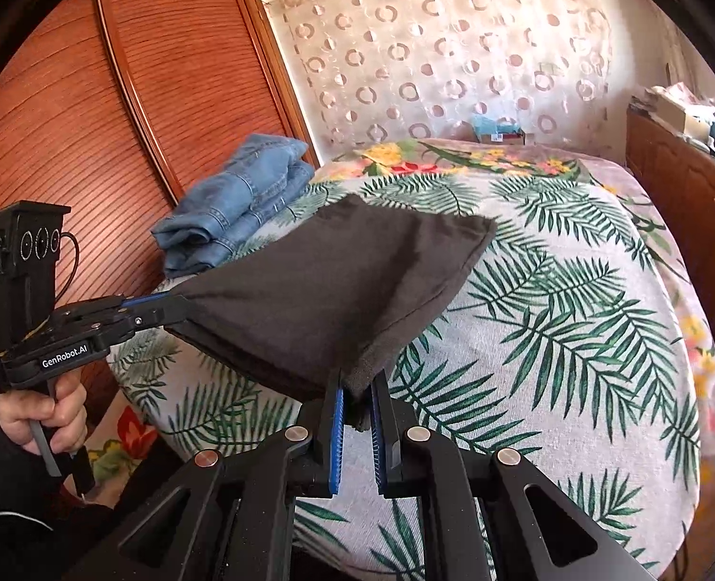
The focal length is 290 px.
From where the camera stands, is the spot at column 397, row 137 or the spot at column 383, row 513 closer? The spot at column 383, row 513.
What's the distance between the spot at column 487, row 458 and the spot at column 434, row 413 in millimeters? Roughly 106 mm.
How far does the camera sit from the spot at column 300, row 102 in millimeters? Roughly 1990 mm.
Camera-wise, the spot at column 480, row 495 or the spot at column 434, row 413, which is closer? The spot at column 480, row 495.
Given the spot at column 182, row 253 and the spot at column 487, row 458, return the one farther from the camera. The spot at column 182, row 253.
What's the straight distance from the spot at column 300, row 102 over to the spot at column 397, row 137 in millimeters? Roughly 830 mm.
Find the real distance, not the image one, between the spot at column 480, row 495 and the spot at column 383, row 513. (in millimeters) Roughly 98 mm.
